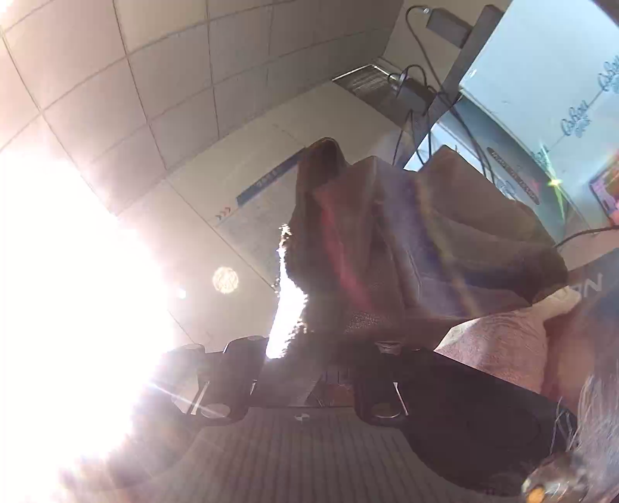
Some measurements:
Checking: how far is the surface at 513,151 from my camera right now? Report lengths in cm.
Maybe 34 cm.
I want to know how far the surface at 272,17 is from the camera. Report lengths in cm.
Looks like 173 cm.
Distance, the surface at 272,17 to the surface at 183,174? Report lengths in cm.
Around 159 cm, point to point.
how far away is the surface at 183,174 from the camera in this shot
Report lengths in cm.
Estimated at 237 cm.
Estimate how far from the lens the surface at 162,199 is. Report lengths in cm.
It's 226 cm away.
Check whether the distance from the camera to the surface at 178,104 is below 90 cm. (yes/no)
No.
